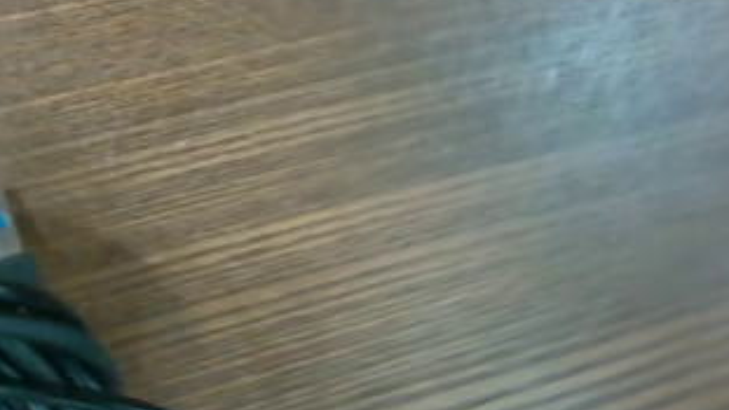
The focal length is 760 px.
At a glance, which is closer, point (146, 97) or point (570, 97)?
point (146, 97)

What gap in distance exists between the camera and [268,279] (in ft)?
0.502

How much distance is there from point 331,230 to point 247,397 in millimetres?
39

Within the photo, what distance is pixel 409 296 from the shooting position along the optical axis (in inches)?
6.51

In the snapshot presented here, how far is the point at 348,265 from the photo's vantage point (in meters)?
0.159

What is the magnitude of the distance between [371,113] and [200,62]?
36mm

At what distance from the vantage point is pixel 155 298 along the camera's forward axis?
0.145 metres

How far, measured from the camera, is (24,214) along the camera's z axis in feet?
0.440

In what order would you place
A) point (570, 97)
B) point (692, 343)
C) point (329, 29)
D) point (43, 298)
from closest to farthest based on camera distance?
point (43, 298)
point (329, 29)
point (570, 97)
point (692, 343)

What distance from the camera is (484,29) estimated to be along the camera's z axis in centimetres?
16.4

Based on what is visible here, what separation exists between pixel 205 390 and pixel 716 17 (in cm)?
14.0

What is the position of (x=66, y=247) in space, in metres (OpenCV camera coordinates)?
(-0.056, 0.008, 0.137)

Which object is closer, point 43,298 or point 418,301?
point 43,298

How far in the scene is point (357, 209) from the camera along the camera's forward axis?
0.520 ft

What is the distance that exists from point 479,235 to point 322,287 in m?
0.037

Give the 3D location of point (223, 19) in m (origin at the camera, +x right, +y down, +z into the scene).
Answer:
(-0.027, -0.035, 0.144)

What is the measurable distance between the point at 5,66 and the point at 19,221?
0.028 meters

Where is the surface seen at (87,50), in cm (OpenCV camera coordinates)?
(-5.0, -2.8, 13.5)

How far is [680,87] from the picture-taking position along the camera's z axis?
0.604 feet

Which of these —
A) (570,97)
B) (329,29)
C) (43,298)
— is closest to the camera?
(43,298)

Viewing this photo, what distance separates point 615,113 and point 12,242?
0.130m

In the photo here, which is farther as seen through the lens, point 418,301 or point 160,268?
point 418,301

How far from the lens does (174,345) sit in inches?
5.80
